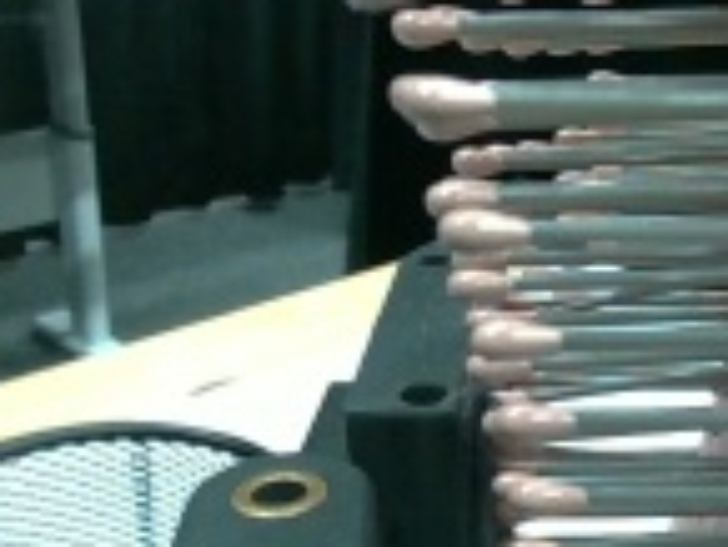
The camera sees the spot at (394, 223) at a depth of 164.3 cm.
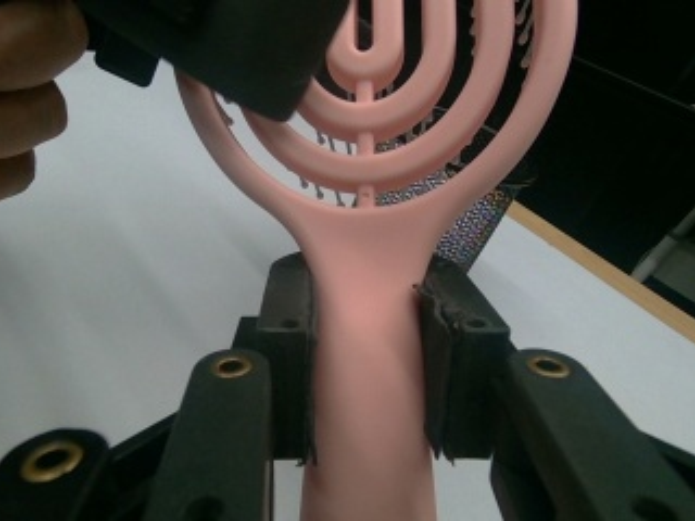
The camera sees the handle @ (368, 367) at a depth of 8.7 cm.
